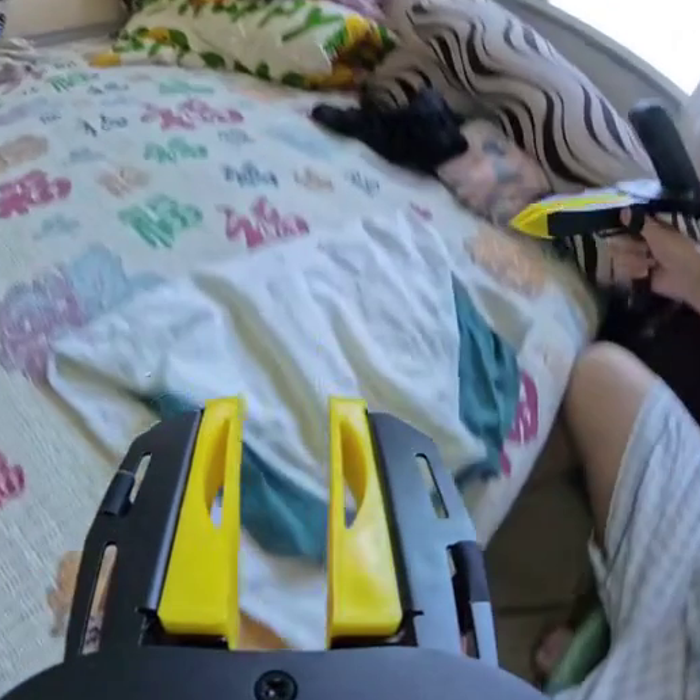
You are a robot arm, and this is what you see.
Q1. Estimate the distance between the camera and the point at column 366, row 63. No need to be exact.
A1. 111 centimetres

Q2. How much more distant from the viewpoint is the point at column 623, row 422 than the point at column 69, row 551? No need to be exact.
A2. 24 centimetres

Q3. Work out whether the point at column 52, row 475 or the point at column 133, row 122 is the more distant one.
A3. the point at column 133, row 122

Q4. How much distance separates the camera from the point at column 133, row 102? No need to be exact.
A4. 67 centimetres

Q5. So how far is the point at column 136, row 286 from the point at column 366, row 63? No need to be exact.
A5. 121 centimetres

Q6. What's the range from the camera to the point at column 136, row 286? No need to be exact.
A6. 36 centimetres

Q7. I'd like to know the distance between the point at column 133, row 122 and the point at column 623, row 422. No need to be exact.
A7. 96 centimetres

